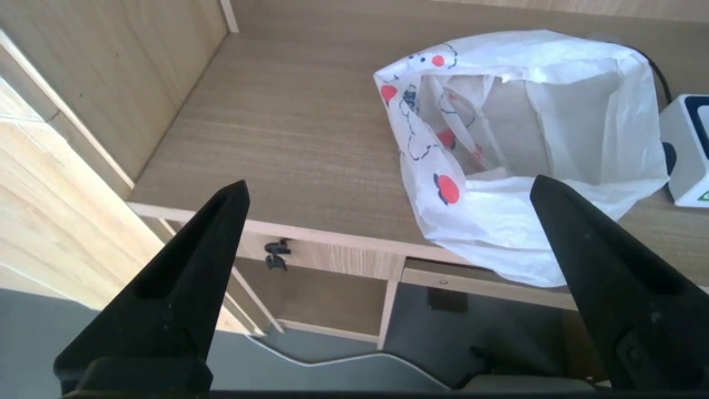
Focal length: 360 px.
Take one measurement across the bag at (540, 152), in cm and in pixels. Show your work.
True span ≈ 27.2 cm
Endpoints: (406, 190), (658, 120)
Span in the image = sqrt((658 - 406)^2 + (190 - 120)^2) = 262 px
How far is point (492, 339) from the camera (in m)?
1.01
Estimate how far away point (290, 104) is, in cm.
49.3
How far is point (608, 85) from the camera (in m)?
0.43
